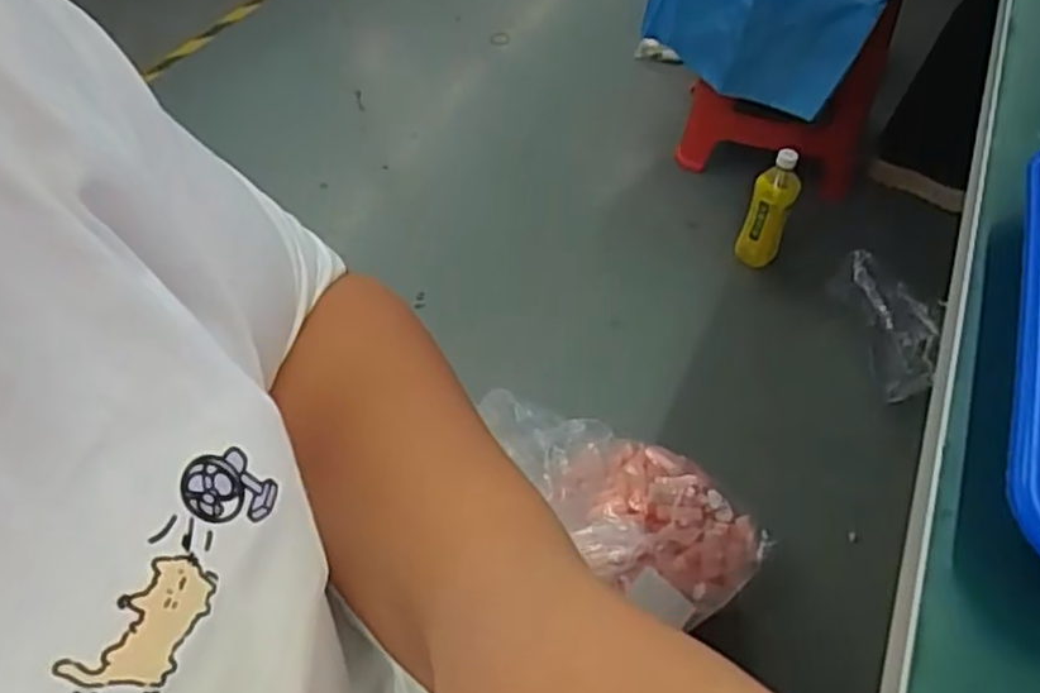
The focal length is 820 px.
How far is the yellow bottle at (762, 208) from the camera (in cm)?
143.3
